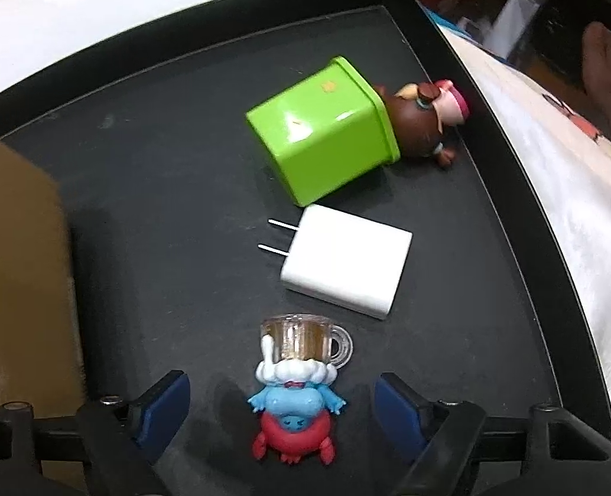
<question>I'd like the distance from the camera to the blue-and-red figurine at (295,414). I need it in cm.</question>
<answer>15.4</answer>
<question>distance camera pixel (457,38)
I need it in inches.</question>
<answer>9.1</answer>
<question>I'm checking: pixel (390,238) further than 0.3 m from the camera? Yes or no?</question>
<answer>No.</answer>
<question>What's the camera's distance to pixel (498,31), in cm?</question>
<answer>50.2</answer>
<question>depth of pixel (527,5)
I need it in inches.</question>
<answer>18.4</answer>
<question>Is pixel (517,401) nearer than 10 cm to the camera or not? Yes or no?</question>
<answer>No.</answer>
